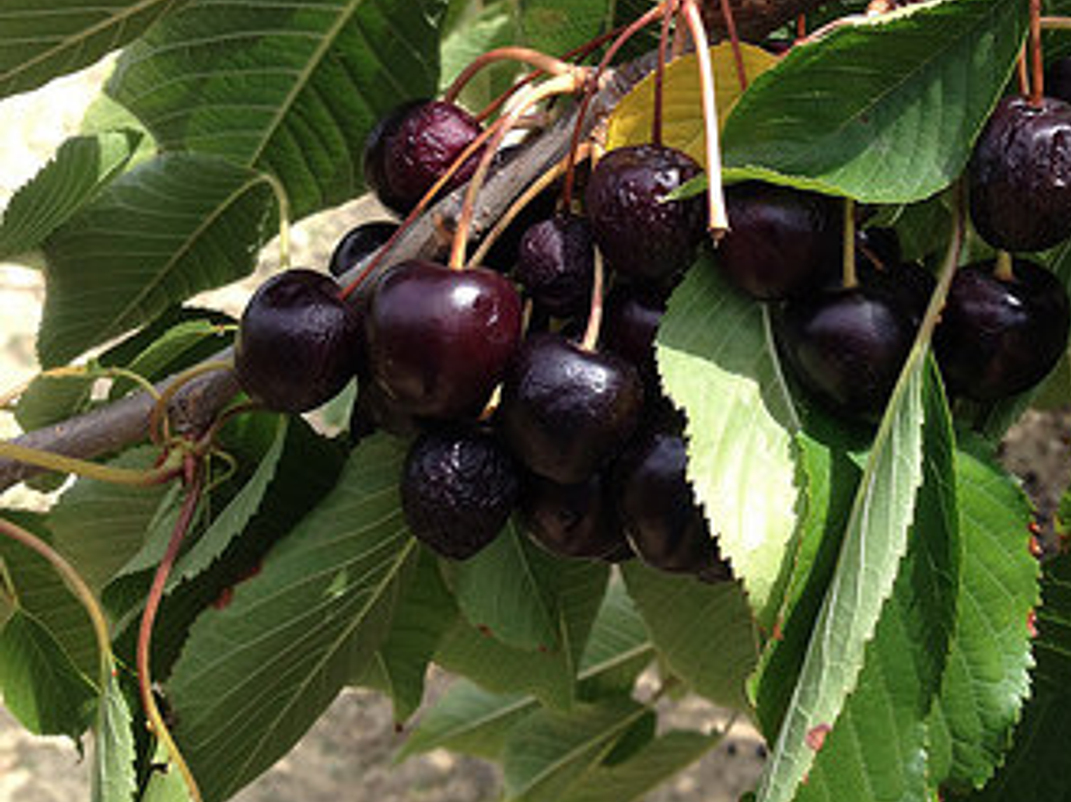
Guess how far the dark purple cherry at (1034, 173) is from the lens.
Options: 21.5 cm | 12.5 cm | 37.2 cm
37.2 cm

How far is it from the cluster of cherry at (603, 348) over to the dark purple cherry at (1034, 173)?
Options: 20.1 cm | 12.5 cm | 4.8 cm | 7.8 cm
7.8 cm

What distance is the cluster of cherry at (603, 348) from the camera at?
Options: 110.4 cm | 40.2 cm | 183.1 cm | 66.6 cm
40.2 cm

